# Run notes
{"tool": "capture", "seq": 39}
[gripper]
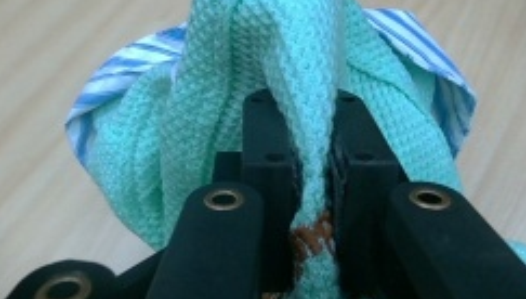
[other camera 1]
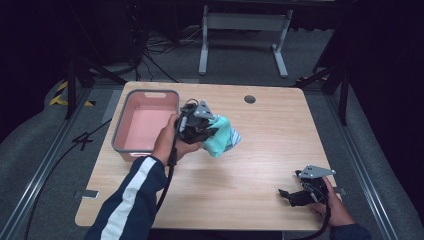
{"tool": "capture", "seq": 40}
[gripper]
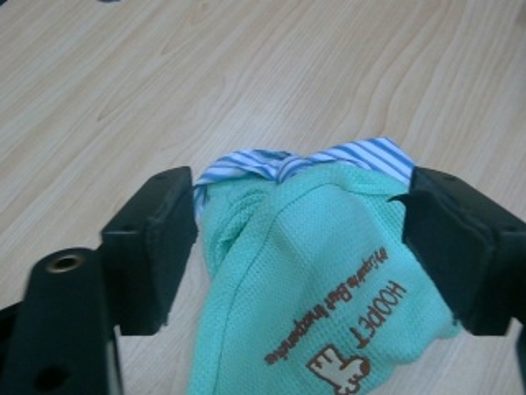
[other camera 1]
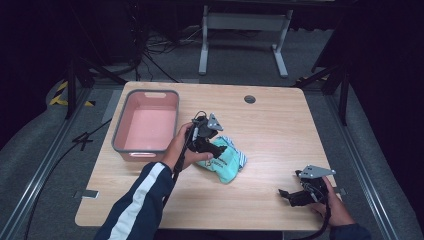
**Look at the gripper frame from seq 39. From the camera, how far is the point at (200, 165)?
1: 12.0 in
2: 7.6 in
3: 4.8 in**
3: 4.8 in

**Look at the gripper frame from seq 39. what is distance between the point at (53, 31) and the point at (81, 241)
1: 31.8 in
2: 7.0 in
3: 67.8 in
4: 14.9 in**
2: 7.0 in

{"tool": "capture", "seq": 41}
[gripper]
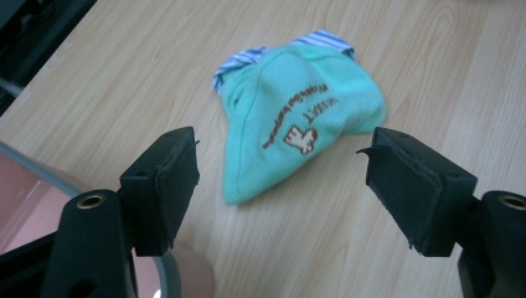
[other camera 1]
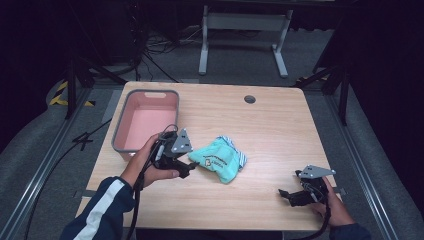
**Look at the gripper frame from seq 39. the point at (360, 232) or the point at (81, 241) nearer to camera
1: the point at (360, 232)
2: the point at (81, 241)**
1: the point at (360, 232)

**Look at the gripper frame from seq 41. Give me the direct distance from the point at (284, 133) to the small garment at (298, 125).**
0.5 in.

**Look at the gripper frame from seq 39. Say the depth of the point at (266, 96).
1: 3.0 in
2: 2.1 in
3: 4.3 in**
3: 4.3 in

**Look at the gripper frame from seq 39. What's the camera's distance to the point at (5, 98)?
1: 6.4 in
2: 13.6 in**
2: 13.6 in

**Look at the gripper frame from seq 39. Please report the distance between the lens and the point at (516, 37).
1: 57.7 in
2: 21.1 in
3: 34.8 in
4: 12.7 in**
4: 12.7 in

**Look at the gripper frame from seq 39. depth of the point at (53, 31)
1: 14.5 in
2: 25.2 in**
1: 14.5 in

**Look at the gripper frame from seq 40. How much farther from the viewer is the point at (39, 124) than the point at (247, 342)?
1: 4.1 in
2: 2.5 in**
1: 4.1 in

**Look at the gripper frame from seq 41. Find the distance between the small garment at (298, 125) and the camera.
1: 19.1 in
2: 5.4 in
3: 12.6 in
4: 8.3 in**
4: 8.3 in

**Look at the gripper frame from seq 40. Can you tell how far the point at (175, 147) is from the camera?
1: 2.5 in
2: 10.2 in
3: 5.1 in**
2: 10.2 in

